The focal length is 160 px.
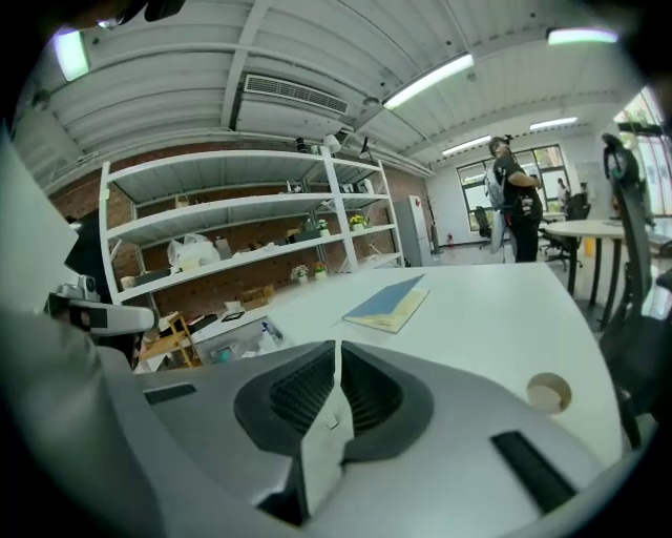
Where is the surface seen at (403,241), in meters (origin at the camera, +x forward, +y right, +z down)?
(2.961, 1.295, -0.485)

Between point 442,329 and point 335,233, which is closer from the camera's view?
point 442,329

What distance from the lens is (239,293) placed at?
5.067 ft

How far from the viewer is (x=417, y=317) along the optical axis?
303 millimetres

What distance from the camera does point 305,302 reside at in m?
0.597

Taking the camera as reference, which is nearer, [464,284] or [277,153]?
[464,284]

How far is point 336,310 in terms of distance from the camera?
0.447m

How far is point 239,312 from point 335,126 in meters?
2.523

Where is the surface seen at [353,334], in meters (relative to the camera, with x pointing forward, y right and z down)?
(0.305, 0.032, 0.139)

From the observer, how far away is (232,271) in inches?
59.46

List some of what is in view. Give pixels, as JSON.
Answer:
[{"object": "table", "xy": [494, 316]}]

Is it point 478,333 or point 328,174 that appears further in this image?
point 328,174

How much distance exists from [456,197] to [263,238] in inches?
224.25

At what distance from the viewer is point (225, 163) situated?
1037 mm

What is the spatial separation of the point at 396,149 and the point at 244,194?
3711 millimetres

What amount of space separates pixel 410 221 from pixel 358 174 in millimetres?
1320

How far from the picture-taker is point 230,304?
121.9cm

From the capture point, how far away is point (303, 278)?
169.6cm
